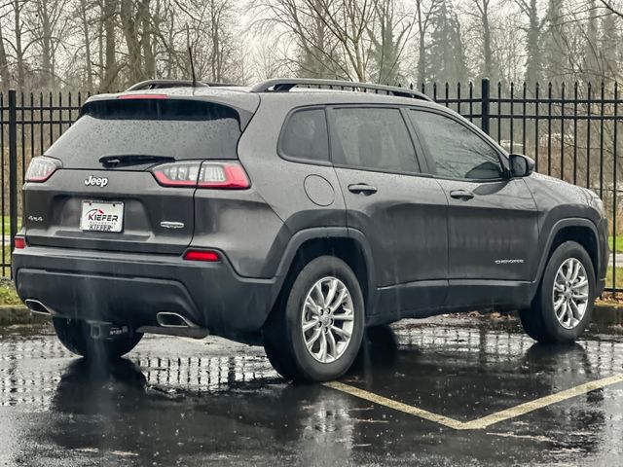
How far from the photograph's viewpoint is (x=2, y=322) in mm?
10336

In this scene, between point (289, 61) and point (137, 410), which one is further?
point (289, 61)

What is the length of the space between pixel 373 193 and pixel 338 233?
0.45 meters

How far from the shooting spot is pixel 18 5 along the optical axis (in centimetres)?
3775

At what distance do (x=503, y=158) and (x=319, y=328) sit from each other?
90.0 inches

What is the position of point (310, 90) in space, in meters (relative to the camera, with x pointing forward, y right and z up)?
(7.75, -0.01, 0.91)

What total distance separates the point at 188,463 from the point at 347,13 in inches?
501

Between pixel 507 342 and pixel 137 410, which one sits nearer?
pixel 137 410

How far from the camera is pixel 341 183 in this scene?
7480mm

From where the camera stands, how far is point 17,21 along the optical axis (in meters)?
44.5

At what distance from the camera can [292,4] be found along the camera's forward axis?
17859 mm

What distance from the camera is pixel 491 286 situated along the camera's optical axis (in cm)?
855

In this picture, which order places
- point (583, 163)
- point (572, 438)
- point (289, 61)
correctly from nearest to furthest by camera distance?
point (572, 438) < point (289, 61) < point (583, 163)

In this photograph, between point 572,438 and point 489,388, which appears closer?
point 572,438

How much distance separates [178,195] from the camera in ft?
22.6

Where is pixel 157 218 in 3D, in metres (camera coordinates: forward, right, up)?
(6.95, -0.88, 0.09)

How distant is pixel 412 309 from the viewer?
801 centimetres

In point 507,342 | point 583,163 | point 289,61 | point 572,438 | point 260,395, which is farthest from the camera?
point 583,163

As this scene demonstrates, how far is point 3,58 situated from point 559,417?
33015mm

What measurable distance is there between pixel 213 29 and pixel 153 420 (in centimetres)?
2926

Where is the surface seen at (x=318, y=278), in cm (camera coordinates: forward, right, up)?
(729, 4, -27)

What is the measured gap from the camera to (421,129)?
27.2 ft

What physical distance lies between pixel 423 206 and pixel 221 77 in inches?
1466
